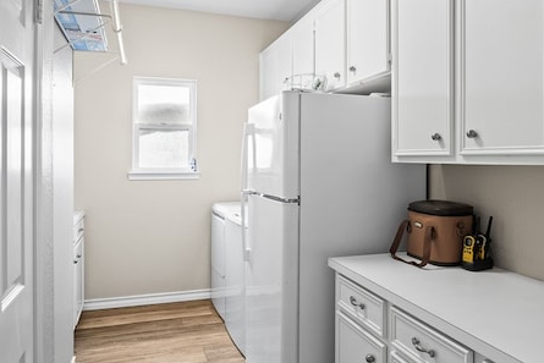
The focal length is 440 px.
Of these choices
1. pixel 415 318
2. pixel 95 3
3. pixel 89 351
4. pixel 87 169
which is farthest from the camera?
pixel 87 169

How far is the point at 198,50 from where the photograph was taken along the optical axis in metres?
4.02

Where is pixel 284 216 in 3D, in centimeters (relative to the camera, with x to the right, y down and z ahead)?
(6, 16, 208)

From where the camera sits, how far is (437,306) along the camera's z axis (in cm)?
141

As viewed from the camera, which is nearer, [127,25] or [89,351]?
[89,351]

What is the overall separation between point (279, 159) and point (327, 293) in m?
0.68

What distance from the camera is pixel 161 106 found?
13.1 feet

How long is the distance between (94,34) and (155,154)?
1.87 meters

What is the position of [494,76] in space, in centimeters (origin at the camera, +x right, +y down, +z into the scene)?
(76, -36, 147)

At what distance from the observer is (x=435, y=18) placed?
5.74ft

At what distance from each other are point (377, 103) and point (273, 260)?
94 centimetres

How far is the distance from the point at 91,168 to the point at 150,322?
1.36 m

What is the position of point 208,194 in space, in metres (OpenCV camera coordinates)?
(-0.58, 0.12, 4.10)

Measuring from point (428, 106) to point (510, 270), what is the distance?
31.0 inches

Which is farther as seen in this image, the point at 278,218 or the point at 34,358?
the point at 278,218

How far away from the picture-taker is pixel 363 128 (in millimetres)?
2182

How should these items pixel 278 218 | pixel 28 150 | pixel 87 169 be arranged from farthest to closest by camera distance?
1. pixel 87 169
2. pixel 278 218
3. pixel 28 150

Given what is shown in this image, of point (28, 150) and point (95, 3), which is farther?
point (95, 3)

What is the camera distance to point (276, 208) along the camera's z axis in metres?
2.16

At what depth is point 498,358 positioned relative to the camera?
44.3 inches

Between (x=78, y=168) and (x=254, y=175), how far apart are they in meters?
1.96

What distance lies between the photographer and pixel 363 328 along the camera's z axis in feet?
5.84

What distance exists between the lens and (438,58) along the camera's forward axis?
1.75 meters
